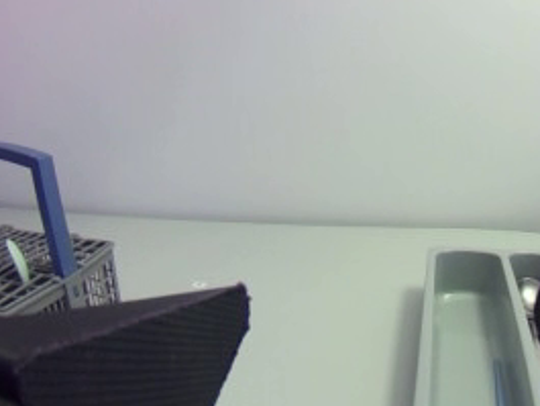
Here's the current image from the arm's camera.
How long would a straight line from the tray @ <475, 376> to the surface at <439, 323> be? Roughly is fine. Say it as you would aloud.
Ten centimetres.
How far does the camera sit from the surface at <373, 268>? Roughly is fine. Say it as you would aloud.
Sixty-two centimetres.
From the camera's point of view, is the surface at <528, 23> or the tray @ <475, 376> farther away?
The surface at <528, 23>.
